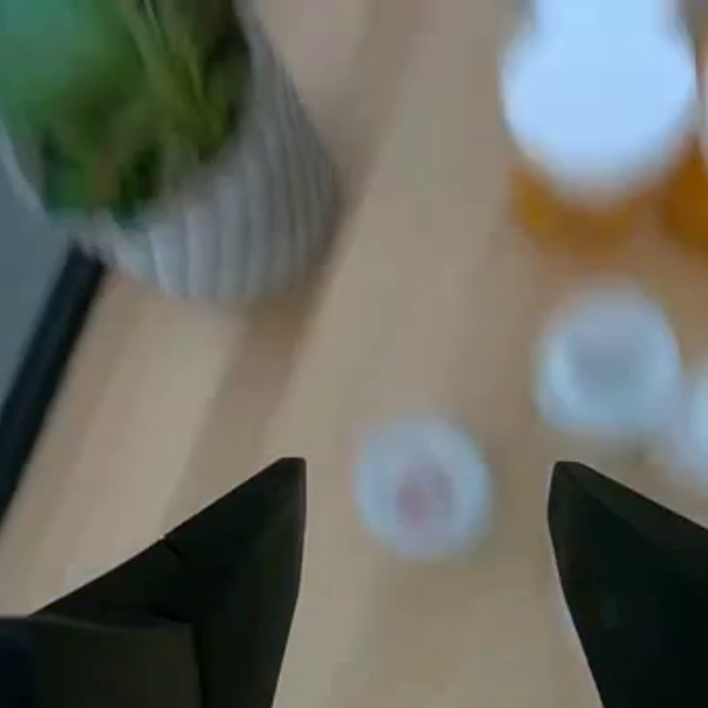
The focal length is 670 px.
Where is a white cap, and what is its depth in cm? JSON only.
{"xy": [597, 79], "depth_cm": 15.8}
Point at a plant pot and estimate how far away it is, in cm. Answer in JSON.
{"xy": [228, 237], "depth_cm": 30.6}
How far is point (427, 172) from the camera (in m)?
0.228
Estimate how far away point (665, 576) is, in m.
0.072
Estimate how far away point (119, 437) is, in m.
0.397
